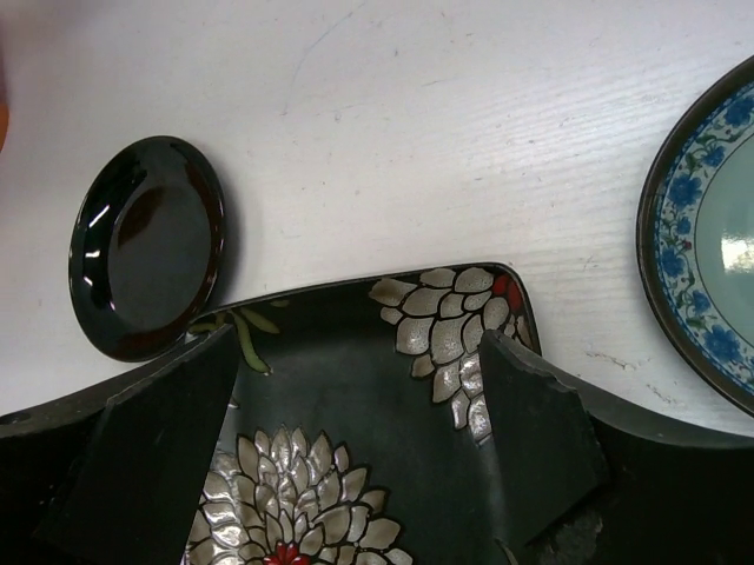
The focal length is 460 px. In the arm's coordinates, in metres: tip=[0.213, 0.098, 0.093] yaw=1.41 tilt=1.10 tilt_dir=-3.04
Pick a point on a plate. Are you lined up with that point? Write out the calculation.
Plate: at (147, 238)
Where the gripper would land if lowered straight down: (431, 347)
Error right in the picture ~ -0.206 m
Error up in the picture ~ 0.075 m
Picture right, in the arm's axes = (cos(yaw), sin(yaw)) = (cos(1.41), sin(1.41)) = (0.160, 0.987)
Picture up, in the arm's axes = (-sin(yaw), cos(yaw)) = (-0.987, 0.160)
Move = error right * picture right + error up * picture up = -0.206 * (0.160, 0.987) + 0.075 * (-0.987, 0.160) = (-0.107, -0.191) m
Target = tip + move = (0.213, 0.098) + (-0.107, -0.191) = (0.106, -0.093) m
Distance to move = sqrt((-0.107)**2 + (-0.191)**2) = 0.219 m
Lined up (within 0.02 m)? 0.219 >= 0.02, so no
